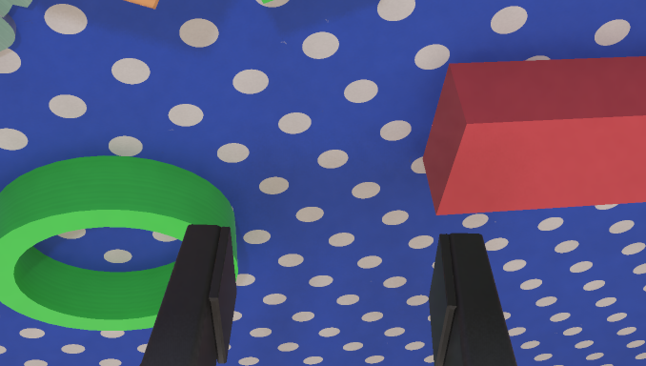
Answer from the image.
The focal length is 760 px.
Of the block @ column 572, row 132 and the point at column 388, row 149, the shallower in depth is the block @ column 572, row 132.
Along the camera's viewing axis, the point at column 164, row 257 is 34.7 cm out.
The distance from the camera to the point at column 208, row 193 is 30.0 cm.
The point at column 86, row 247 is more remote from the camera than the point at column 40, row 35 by 9.9 cm.
